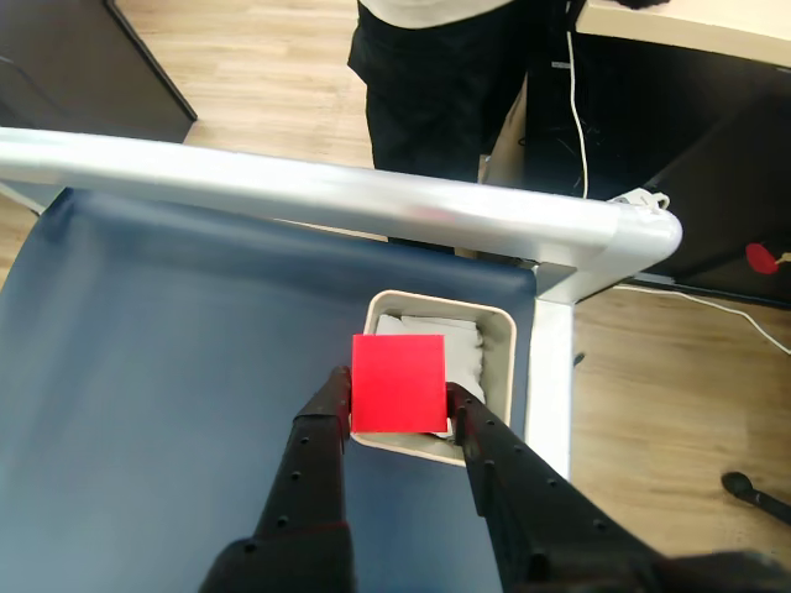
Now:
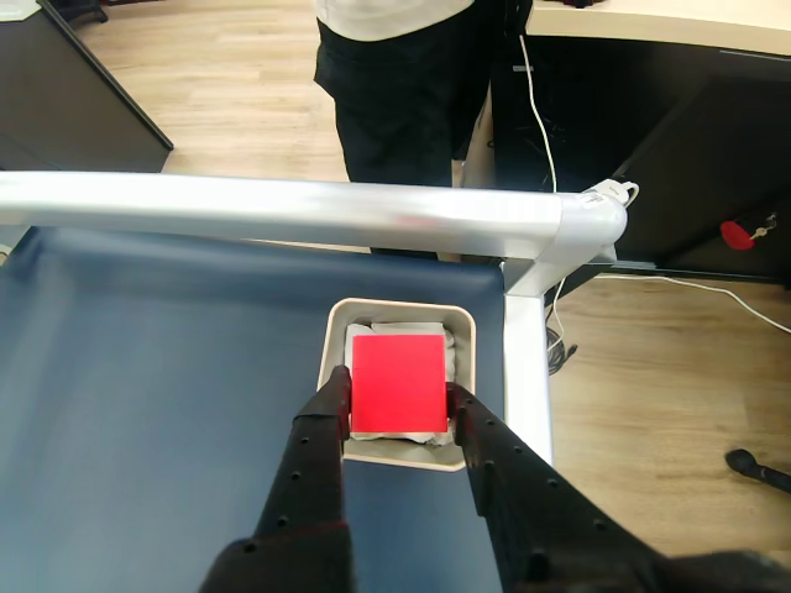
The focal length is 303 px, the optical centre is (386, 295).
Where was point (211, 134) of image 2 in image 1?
[235, 107]
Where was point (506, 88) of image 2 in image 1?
[542, 84]
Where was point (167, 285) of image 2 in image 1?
[197, 259]
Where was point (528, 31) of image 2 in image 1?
[578, 28]
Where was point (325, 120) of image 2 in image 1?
[352, 103]
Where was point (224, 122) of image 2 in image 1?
[248, 97]
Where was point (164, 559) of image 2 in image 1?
[181, 525]
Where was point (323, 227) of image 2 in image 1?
[368, 216]
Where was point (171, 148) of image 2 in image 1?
[194, 119]
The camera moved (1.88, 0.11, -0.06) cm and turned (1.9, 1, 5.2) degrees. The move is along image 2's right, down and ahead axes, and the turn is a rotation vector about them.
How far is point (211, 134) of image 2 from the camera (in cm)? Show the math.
Same point in image 1: (235, 107)
Lens distortion: small
With the camera's turn undone = (235, 107) rotated by (-1.9, -1, -5.2) degrees = (215, 133)
Shift in x = 215 - 211 = 4 px, too small to triangulate
Depth by eye ≈ 137.9 cm
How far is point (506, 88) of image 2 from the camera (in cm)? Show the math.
Same point in image 1: (542, 84)
Lens distortion: small
With the camera's turn undone = (542, 84) rotated by (-1.9, -1, -5.2) degrees = (513, 88)
Shift in x = 513 - 506 = 7 px, too small to triangulate
Depth by eye ≈ 67.4 cm
